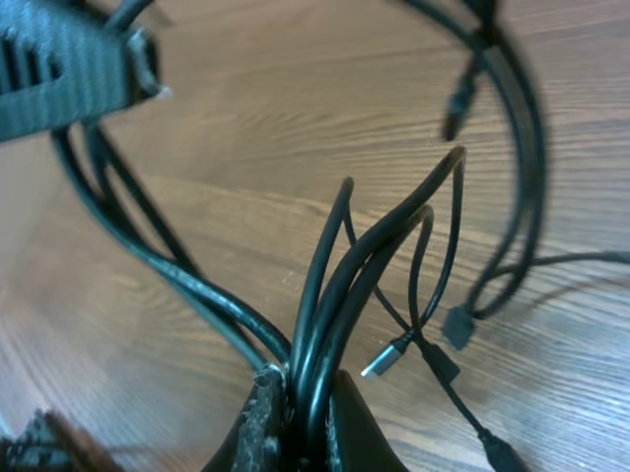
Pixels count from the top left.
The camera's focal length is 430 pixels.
Input: From where the camera stands, is point (x=46, y=274) or point (x=112, y=320) closer?
a: point (x=112, y=320) b: point (x=46, y=274)
Output: a
Input: How far is it from point (x=15, y=173) over to point (x=112, y=320)?
a: 925 mm b: 459 mm c: 1866 mm d: 3763 mm
Output: b
Input: How much further from the lens than point (x=547, y=248) is point (x=278, y=311)?
a: 117 mm b: 186 mm
Output: a
Input: Does point (x=168, y=102) appear closer to the camera than point (x=612, y=89) in this picture?
a: Yes b: No
Output: b
Input: How far is point (x=168, y=102) to point (x=612, y=89)?
a: 700 mm b: 997 mm c: 1418 mm
Output: a
Input: Find the distance between point (x=15, y=173) and the camera.
a: 532 mm b: 832 mm
Output: b
Input: Point (x=547, y=248) from point (x=278, y=311), distance?
a: 251 mm b: 117 mm
Output: a
